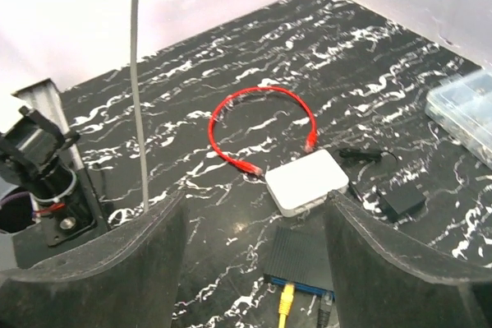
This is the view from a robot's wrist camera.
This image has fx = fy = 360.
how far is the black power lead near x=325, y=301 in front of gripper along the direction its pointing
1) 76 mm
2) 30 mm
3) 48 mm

3

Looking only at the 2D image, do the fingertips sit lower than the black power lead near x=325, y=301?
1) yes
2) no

2

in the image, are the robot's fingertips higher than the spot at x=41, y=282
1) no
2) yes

2

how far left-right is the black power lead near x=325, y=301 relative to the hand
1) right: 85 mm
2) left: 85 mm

1

